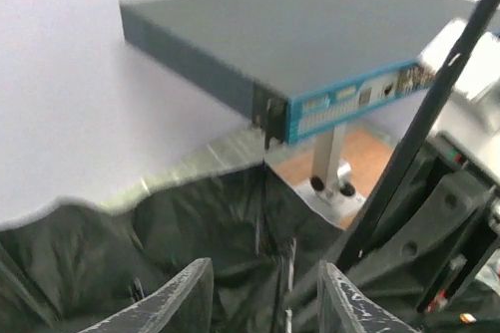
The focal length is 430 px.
Question: Robot, how far forward along the tool axis is the shaft near x=419, y=129 from your fingertips, in metres?
Answer: 0.078 metres

Question: how much left or right till im lined up with the shaft near x=419, y=129
(in metres)
Answer: Right 0.068 metres

